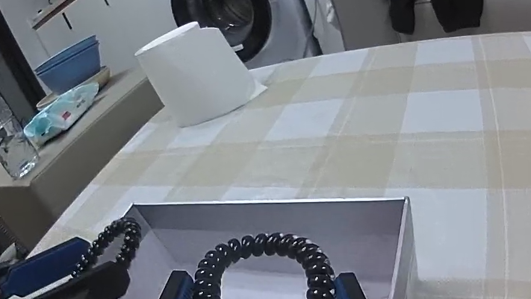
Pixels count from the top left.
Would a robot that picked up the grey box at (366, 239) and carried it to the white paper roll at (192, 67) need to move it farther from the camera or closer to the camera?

Farther

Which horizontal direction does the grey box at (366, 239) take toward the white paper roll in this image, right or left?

Left

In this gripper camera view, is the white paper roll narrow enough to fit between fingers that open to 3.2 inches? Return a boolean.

False

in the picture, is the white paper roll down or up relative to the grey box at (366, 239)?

Up

